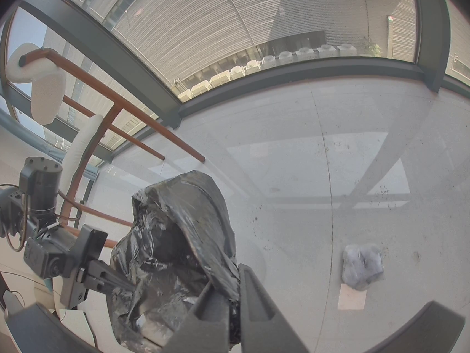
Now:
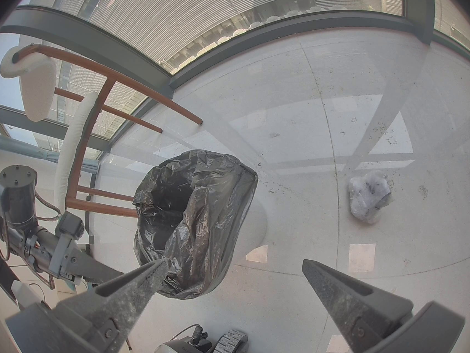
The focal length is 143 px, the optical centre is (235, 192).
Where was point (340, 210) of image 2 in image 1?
[332, 276]
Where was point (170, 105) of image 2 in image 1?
[172, 139]
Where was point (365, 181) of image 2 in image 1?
[360, 252]
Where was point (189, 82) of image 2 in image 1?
[198, 113]
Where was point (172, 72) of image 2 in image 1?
[183, 99]
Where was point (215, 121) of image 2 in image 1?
[217, 160]
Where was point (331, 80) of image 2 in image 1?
[339, 135]
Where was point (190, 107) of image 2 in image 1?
[195, 140]
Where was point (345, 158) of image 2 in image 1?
[343, 222]
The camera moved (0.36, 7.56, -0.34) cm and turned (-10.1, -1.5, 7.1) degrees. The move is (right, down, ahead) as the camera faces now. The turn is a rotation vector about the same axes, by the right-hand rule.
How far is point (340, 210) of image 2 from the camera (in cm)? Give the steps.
Same point in image 1: (332, 276)
Lens distortion: too large to triangulate
Estimated depth ~ 30.0 cm
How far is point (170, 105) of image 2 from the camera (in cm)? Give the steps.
Same point in image 1: (172, 139)
Lens distortion: too large to triangulate
Estimated depth ~ 44.5 cm
